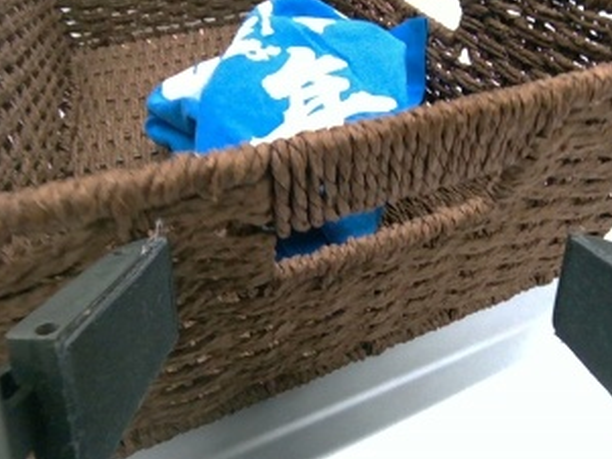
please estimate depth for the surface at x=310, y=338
Around 16.0cm.
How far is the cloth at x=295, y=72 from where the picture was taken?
Around 19.4cm.
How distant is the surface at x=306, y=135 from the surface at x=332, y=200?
Around 1.8cm.
